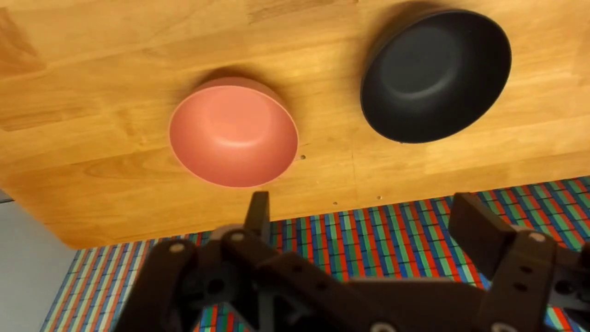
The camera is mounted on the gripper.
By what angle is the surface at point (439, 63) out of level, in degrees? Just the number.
2
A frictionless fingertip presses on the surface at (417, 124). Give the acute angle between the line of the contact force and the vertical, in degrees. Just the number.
63
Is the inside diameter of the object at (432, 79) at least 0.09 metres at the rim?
Yes
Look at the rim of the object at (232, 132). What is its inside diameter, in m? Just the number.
0.16
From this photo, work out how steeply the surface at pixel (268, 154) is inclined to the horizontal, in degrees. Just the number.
62
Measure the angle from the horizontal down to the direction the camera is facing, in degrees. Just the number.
47
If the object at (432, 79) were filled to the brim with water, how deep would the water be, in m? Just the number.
0.06
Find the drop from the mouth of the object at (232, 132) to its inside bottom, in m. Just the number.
0.06
